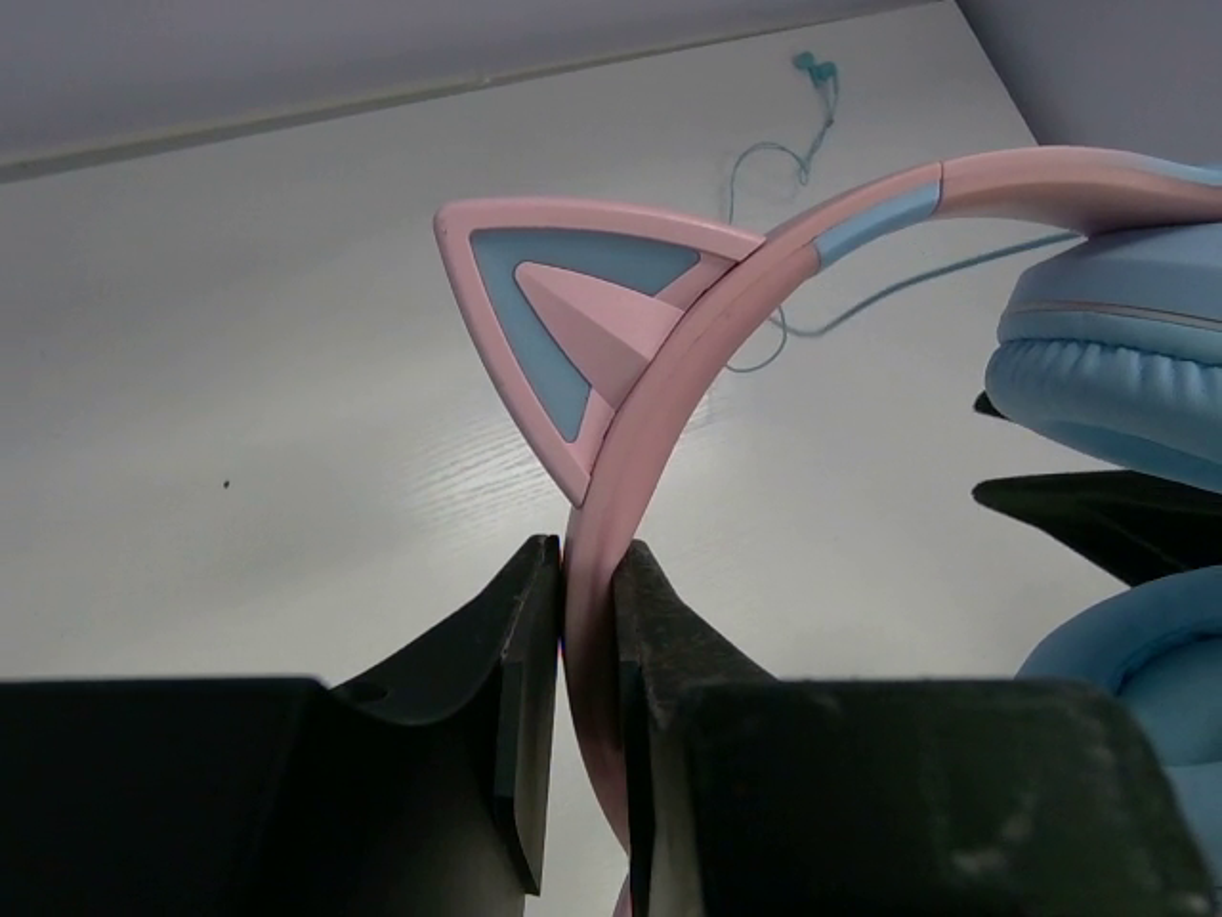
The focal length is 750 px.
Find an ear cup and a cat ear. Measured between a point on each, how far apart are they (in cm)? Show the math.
Ear cup: pixel (1104, 363), depth ≈ 12.7 cm
Cat ear: pixel (569, 287), depth ≈ 12.2 cm
Gap in the image plane ≈ 9.2 cm
Depth gap = 12.7 − 12.2 = 0.5 cm
Straight-line distance = √(gap in the image plane² + depth gap²) = √(9.2² + 0.5²) = 9.2 cm
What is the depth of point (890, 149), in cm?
71.8
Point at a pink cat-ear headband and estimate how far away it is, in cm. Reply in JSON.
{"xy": [604, 310], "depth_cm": 12.2}
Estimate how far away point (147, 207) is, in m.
0.526
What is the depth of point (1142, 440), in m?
0.132
